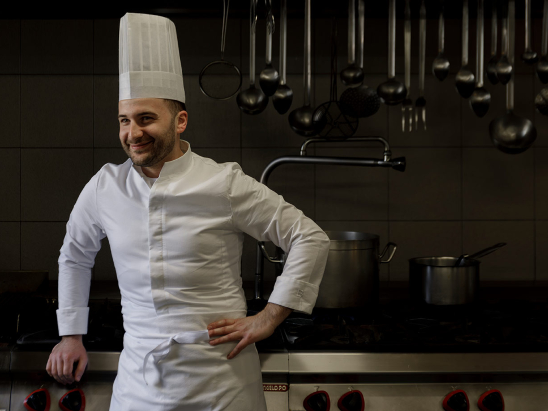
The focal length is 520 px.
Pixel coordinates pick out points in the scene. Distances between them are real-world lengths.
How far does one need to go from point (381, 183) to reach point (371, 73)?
37cm

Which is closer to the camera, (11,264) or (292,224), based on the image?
(292,224)

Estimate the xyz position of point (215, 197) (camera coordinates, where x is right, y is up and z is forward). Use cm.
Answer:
(-11, 1, 96)

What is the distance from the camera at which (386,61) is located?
1747mm

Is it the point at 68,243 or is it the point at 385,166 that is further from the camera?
the point at 385,166

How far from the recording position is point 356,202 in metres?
1.76

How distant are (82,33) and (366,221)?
1144 millimetres

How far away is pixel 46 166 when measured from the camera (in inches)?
69.2

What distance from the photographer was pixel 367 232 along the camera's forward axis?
1703 millimetres

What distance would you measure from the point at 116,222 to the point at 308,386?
0.53 m

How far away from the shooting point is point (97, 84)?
1.75 metres

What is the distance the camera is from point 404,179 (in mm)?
1762

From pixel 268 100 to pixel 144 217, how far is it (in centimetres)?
75

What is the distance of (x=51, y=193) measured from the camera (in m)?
1.76

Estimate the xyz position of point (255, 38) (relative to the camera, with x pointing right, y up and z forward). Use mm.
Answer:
(-59, 516, 1603)

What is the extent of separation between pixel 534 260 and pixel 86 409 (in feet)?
4.80

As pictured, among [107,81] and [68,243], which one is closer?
[68,243]

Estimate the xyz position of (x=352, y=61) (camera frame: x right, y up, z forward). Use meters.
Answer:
(0.22, 0.41, 1.46)

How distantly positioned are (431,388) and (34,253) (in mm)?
1332

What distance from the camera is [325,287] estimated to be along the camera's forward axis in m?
1.34

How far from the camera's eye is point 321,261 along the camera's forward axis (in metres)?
1.00
